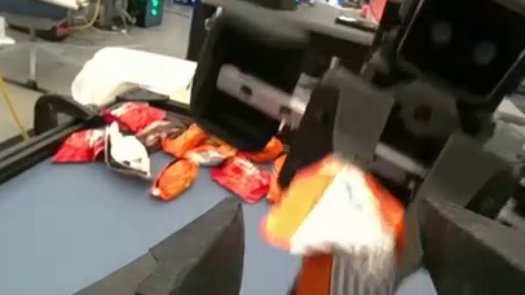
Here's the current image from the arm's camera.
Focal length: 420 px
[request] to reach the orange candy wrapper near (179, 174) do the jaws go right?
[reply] no
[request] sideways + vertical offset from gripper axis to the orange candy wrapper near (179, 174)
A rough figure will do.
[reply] 6 inches left, 5 inches down
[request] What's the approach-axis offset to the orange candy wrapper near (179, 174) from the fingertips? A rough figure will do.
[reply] about 14 inches
